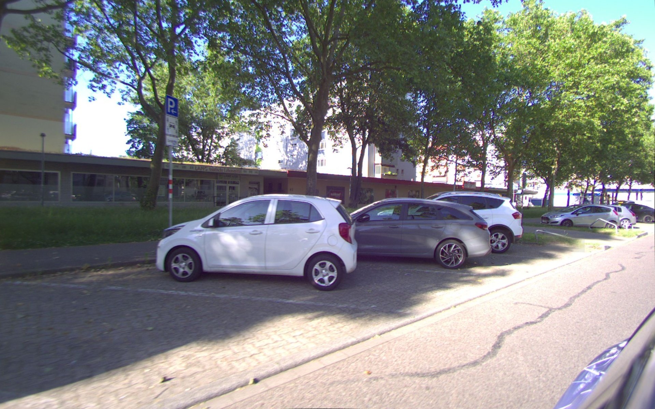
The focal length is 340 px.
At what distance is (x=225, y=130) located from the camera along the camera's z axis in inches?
1791

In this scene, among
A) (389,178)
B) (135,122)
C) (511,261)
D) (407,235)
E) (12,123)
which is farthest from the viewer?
(135,122)

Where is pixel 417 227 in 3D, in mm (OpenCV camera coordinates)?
(2099, 575, 7506)

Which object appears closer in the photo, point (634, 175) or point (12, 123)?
point (12, 123)

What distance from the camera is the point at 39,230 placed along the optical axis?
866 cm

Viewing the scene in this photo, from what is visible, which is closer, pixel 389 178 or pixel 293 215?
pixel 293 215

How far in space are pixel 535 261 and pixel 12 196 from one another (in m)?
27.5

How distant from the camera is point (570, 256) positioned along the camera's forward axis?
9.36 meters

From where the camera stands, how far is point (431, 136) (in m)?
38.9

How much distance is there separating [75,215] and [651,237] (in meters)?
24.4

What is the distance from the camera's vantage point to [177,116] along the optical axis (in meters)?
7.82

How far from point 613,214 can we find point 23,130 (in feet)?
122

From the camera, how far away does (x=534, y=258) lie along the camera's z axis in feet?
28.8

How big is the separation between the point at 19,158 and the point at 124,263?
19210 mm

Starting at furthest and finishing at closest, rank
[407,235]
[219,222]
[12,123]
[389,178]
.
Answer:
[389,178] > [12,123] > [407,235] > [219,222]

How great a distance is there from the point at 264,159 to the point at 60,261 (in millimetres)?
61260

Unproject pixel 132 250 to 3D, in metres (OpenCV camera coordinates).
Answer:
(-4.26, 1.07, 7.57)

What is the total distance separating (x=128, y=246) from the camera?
8094 mm

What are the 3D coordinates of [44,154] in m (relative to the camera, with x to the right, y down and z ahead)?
(-16.72, -2.64, 20.32)

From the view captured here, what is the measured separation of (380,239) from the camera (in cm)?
761

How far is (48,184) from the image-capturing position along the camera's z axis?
2204 cm

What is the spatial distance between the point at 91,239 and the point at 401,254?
7.59 meters

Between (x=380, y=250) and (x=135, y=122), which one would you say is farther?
(x=135, y=122)
